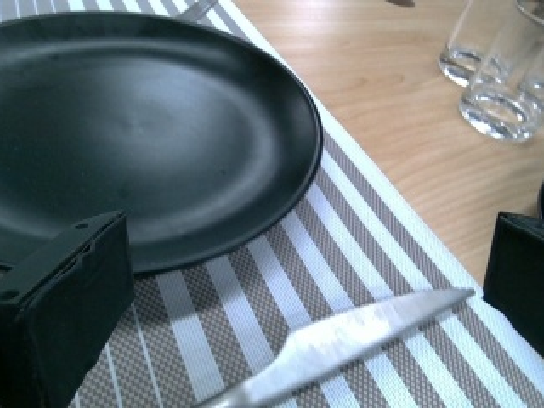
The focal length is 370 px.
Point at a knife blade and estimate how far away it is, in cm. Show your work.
Position in the image: (340, 339)
Edges: (321, 321), (344, 366)
Span in pixels = √((344 − 321)² + (366 − 321)²) = 51 px
Real span ≈ 2.0 cm
Depth = focal length × real span / span in pixels = 370 × 2.0 / 51 = 14.5 cm
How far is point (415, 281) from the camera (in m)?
0.188
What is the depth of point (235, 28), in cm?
33.7
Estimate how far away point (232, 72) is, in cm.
25.6
